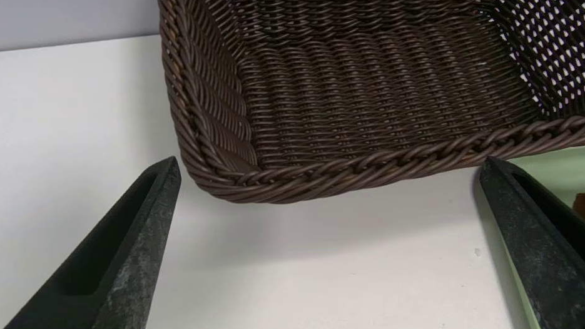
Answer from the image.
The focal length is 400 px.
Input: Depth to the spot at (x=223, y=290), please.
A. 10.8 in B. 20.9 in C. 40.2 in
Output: A
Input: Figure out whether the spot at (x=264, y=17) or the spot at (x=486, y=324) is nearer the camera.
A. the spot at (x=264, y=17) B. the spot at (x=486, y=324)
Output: B
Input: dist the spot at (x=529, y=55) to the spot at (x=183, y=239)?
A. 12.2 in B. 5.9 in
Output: A
